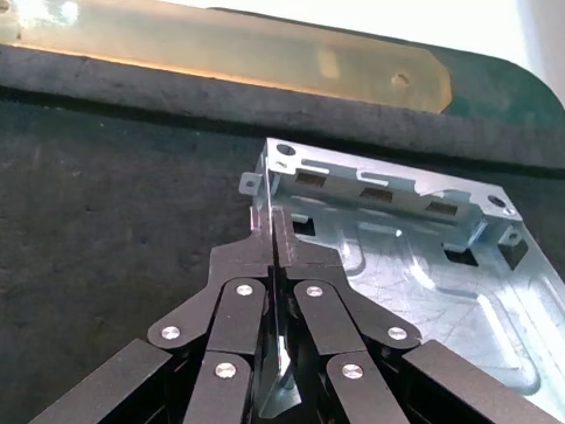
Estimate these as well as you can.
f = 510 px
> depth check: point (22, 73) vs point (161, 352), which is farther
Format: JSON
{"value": "point (22, 73)"}
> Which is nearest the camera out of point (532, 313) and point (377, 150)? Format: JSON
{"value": "point (532, 313)"}
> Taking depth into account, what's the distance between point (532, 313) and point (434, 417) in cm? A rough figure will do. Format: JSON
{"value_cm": 12}
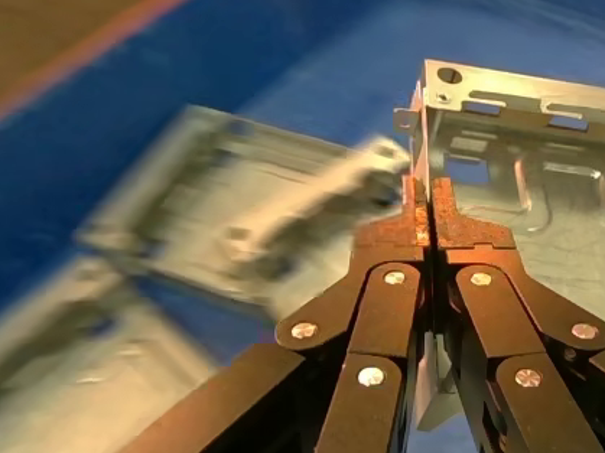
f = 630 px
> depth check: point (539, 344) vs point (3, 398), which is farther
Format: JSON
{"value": "point (3, 398)"}
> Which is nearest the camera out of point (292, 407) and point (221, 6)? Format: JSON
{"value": "point (292, 407)"}
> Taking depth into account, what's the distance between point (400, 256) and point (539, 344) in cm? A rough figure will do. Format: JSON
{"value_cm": 4}
